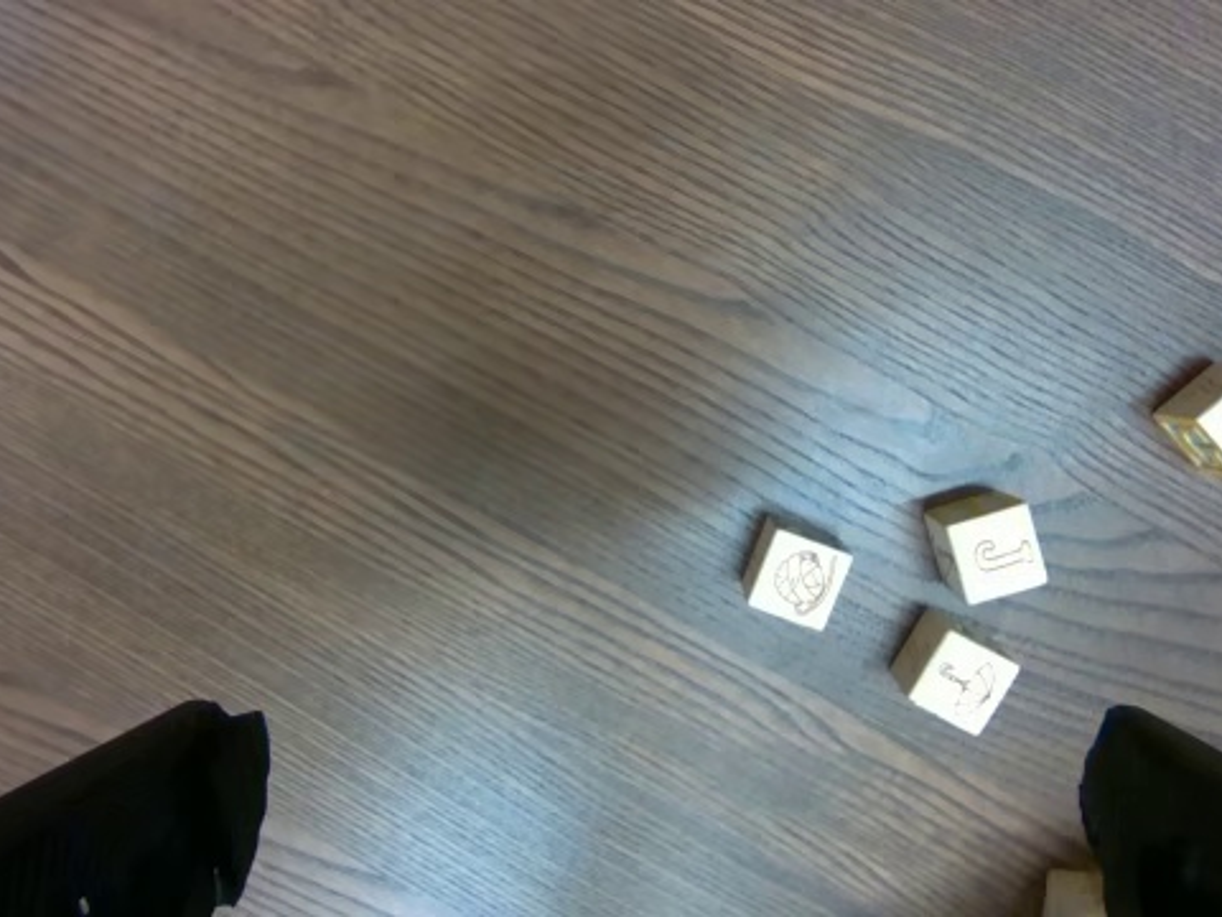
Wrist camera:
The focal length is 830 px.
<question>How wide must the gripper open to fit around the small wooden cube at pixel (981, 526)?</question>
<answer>1.4 inches.</answer>
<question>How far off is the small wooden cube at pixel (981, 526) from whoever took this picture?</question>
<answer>11.4 inches.</answer>
